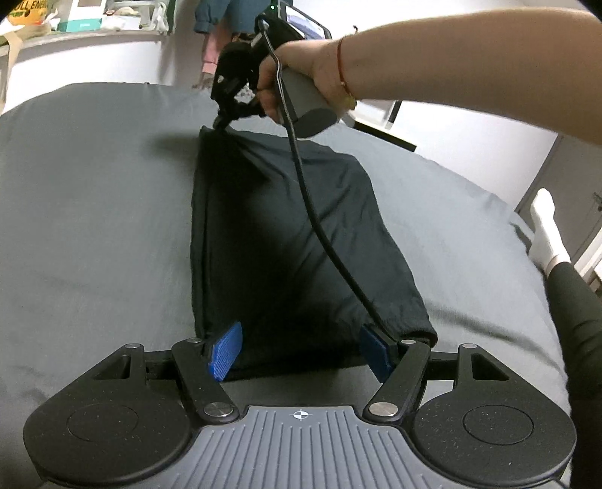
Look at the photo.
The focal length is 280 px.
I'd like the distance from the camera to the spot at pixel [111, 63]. 630 millimeters
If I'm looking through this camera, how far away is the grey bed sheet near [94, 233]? 180 millimeters
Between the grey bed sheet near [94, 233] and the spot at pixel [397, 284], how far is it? 266 millimeters
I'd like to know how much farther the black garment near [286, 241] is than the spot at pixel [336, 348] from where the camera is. 64 millimeters
